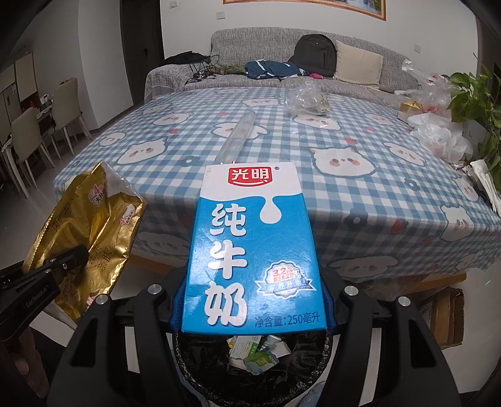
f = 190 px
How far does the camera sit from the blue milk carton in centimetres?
8.2

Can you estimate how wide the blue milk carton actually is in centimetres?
6.1

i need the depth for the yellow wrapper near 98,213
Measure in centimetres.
15.4

